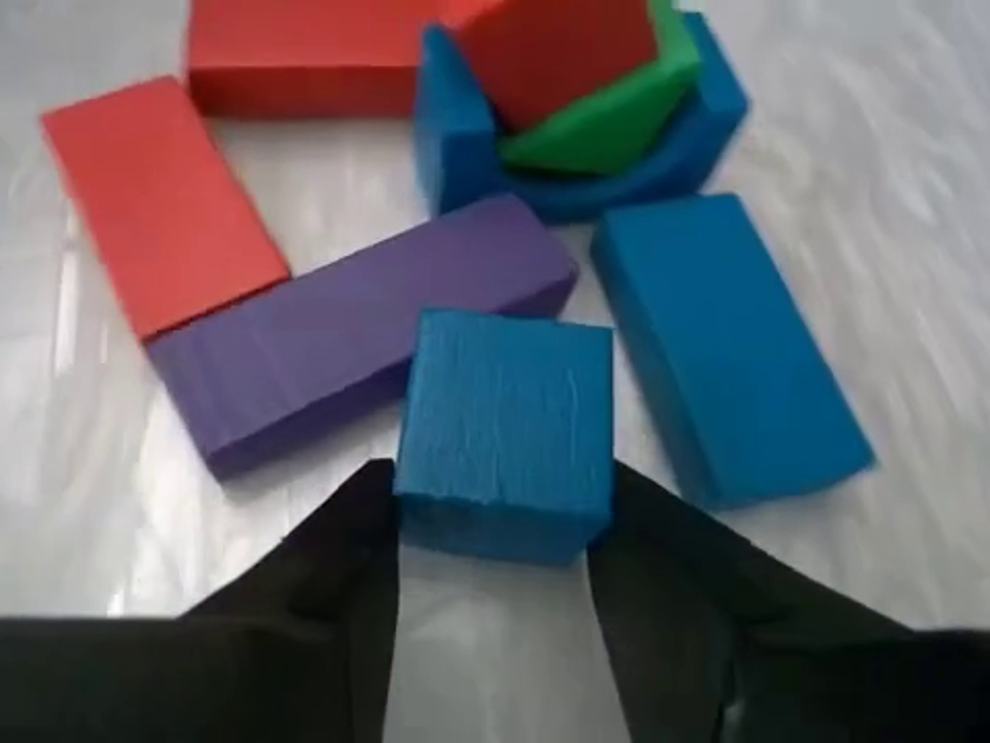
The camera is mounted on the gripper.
Prompt: Using screen coordinates where y increases downward, is the dy needed to move a cursor from the long purple block near (361, 329) to the green wedge negative or positive?
Response: negative

Prompt: Compared with the green wedge, which side edge of the frame is the long purple block near (361, 329) closer to, left or right?
Response: left

Prompt: With the camera turned upside down around its lens axis, which side of the longer blue block near (727, 343) would the long purple block near (361, 329) be on, left or right?
Response: right

Prompt: A vertical partition drawn in the image halfway between the red block near (555, 48) and the longer blue block near (727, 343) splits the picture in two. Which part holds the red block near (555, 48): left or right?
Response: left

